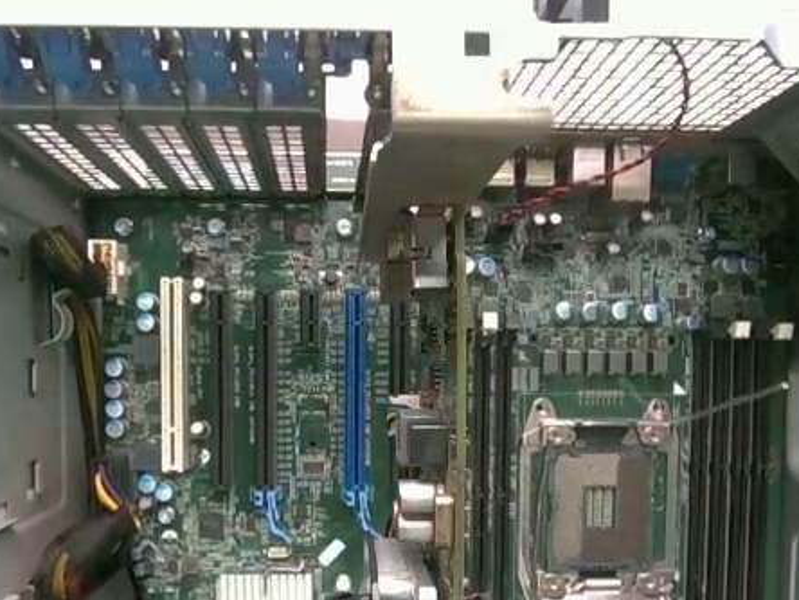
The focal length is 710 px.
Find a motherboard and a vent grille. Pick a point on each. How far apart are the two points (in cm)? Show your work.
Motherboard: at (274, 384), depth ≈ 32.6 cm
Vent grille: at (601, 83), depth ≈ 24.5 cm
Gap across the image ≈ 16.1 cm
Depth gap = 32.6 - 24.5 = 8.1 cm
Distance = √(gap across the image² + depth gap²) = √(16.1² + 8.1²) = 18.0 cm
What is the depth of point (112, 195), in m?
0.321
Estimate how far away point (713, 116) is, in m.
0.275
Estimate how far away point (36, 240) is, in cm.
25.4
